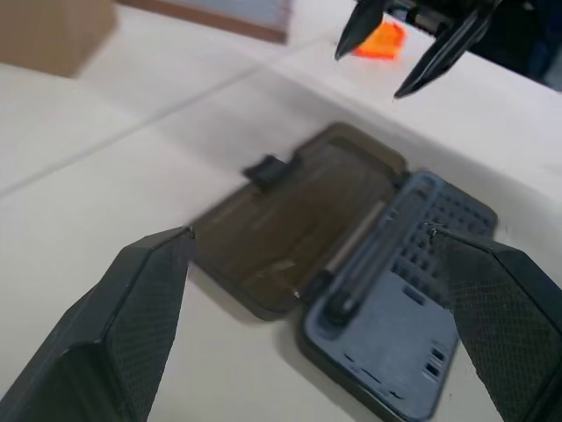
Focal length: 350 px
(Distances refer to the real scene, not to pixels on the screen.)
| spatial distance point (39, 192) to point (476, 201) | 347 millimeters |
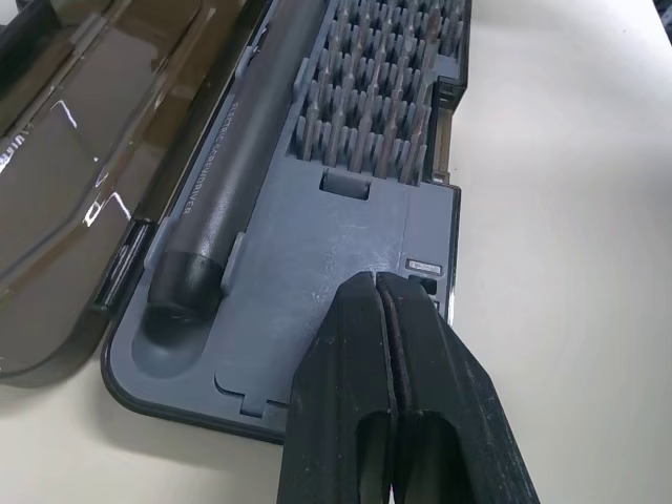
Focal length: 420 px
| spatial distance point (511, 276) to point (117, 269) | 112 millimeters |
